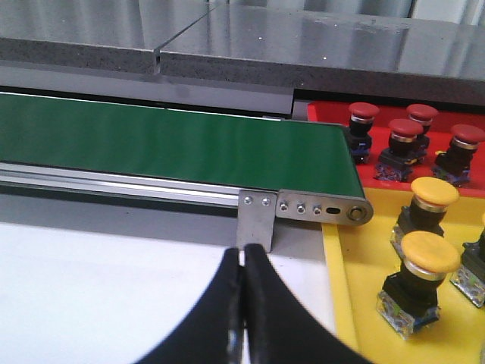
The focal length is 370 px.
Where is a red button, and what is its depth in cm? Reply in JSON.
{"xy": [364, 110], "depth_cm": 47.1}
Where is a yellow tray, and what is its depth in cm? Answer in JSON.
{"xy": [361, 257], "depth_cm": 35.4}
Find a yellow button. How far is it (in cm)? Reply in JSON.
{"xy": [427, 249], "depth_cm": 25.5}
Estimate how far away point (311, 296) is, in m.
0.314
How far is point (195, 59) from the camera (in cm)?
58.6
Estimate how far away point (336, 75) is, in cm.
57.2
